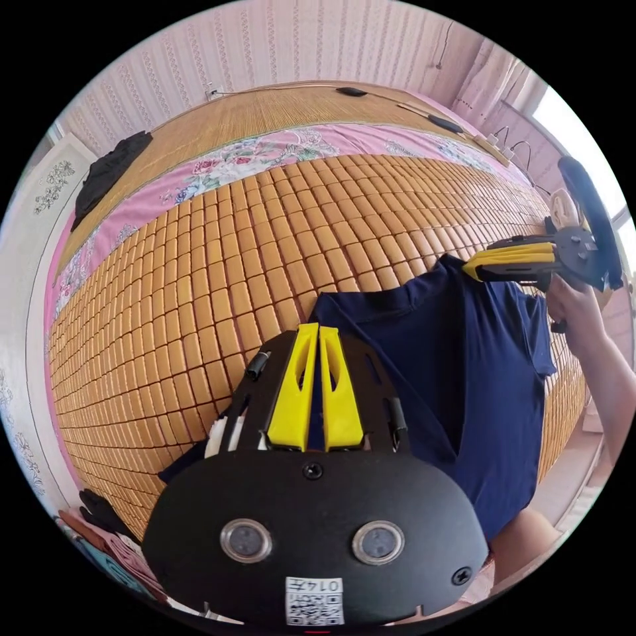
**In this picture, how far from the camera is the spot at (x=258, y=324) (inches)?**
It's 7.0 inches away.

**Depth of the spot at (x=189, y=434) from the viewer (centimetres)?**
It's 14.6 centimetres away.

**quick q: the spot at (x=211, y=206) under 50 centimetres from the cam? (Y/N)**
Y

